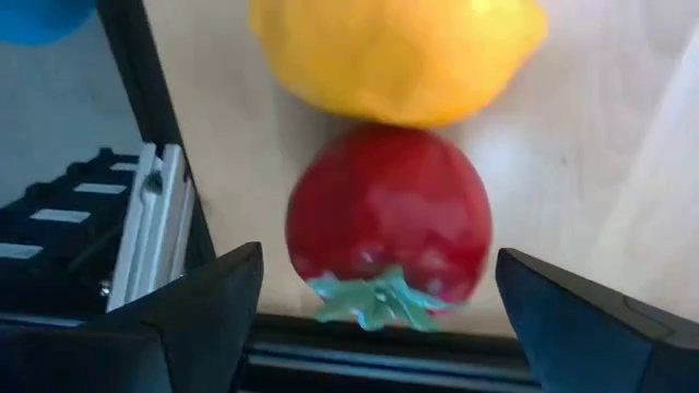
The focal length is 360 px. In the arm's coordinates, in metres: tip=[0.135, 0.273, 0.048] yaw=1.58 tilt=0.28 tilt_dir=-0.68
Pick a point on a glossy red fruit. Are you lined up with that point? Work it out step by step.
Glossy red fruit: pixel (389, 209)
Where the gripper would land: (386, 258)
Offset right in the picture ~ 0.000 m
Offset up in the picture ~ 0.022 m
Picture right, in the arm's axes = (cos(yaw), sin(yaw)) = (cos(1.58), sin(1.58)) = (-0.009, 1.000)
Picture up, in the arm's axes = (-sin(yaw), cos(yaw)) = (-1.000, -0.009)
Move = offset right * picture right + offset up * picture up = 0.000 * (-0.009, 1.000) + 0.022 * (-1.000, -0.009) = (-0.022, 0.000) m
New position = tip + move = (0.135, 0.273) + (-0.022, 0.000) = (0.113, 0.273) m
Length of the move = sqrt((-0.022)**2 + 0.000**2) = 0.022 m
Lined up (within 0.02 m)? 0.022 >= 0.02, so no
